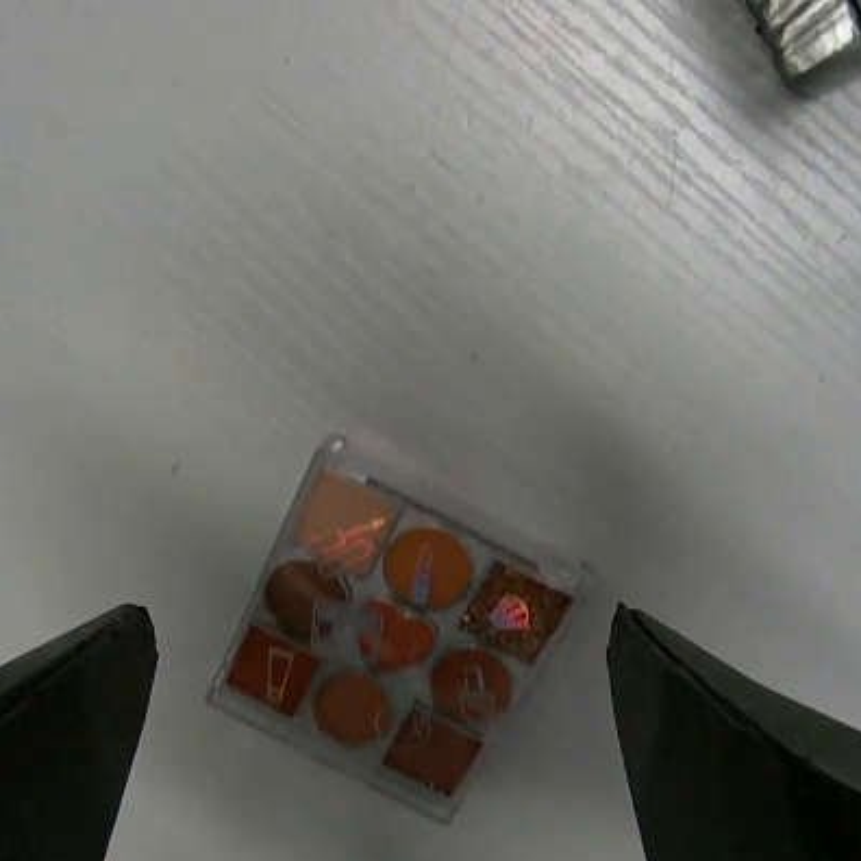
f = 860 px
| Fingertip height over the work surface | 0.043 m |
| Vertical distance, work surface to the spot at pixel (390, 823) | 0.000 m |
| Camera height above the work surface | 0.177 m |
